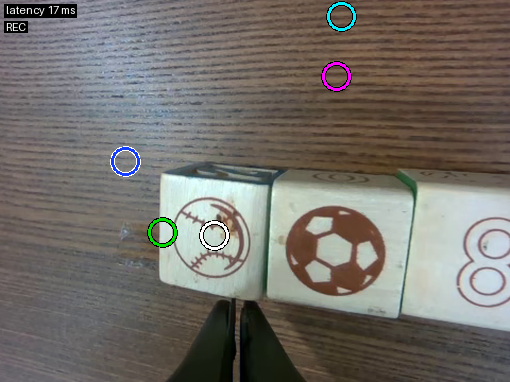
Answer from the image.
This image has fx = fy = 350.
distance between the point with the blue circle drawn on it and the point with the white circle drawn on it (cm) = 5.6
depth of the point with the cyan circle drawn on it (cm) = 9.7
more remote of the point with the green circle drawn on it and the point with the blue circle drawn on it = point with the blue circle drawn on it
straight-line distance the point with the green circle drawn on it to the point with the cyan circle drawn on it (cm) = 7.7
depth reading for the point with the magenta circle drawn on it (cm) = 10.0
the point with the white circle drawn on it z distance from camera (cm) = 8.5
